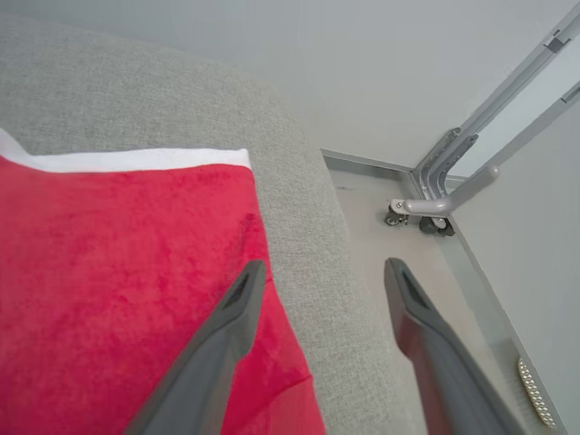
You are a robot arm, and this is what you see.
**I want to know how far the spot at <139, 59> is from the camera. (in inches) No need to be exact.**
10 inches.

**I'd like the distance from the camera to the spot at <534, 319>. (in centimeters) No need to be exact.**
50 centimeters.

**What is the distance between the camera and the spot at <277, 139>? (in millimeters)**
264 millimeters.

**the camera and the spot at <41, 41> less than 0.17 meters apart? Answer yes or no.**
No.

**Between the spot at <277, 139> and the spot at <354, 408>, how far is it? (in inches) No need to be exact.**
8 inches.

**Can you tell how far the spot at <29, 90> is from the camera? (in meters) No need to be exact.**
0.20 meters.

